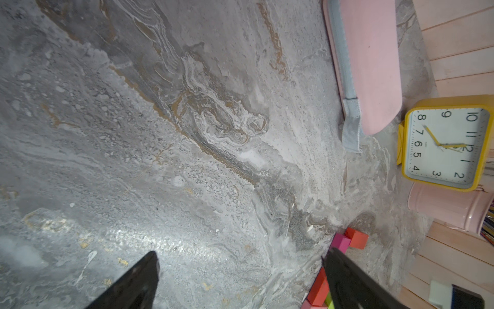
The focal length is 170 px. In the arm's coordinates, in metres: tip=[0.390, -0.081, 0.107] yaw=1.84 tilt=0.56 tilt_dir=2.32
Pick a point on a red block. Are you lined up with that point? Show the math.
Red block: at (359, 238)
Spot straight below the gripper: (198, 193)
Offset right in the image ≈ 0.288 m
Offset up in the image ≈ -0.140 m
Image right, in the arm's axes = (cos(yaw), sin(yaw)) = (cos(1.84), sin(1.84)) = (-0.266, 0.964)
Image up, in the arm's axes = (-sin(yaw), cos(yaw)) = (-0.964, -0.266)
Move = offset right × image right + offset up × image up = 0.288 × (-0.266, 0.964) + (-0.140) × (-0.964, -0.266) = (0.058, 0.315) m
Goal = tip + move = (0.390, -0.081) + (0.058, 0.315) = (0.448, 0.234) m
Distance to move = √(0.058² + 0.315²) = 0.320 m
Lined up (within 0.02 m)? 0.320 ≥ 0.02, so no
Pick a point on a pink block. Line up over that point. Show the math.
Pink block: at (340, 242)
Spot straight below the gripper: (198, 193)
Offset right in the image ≈ 0.232 m
Offset up in the image ≈ -0.128 m
Image right, in the arm's axes = (cos(yaw), sin(yaw)) = (cos(1.84), sin(1.84)) = (-0.266, 0.964)
Image up, in the arm's axes = (-sin(yaw), cos(yaw)) = (-0.964, -0.266)
Move = offset right × image right + offset up × image up = 0.232 × (-0.266, 0.964) + (-0.128) × (-0.964, -0.266) = (0.062, 0.258) m
Goal = tip + move = (0.390, -0.081) + (0.062, 0.258) = (0.452, 0.177) m
Distance to move = √(0.062² + 0.258²) = 0.265 m
Lined up already (within 0.02 m)? 0.265 ≥ 0.02, so no
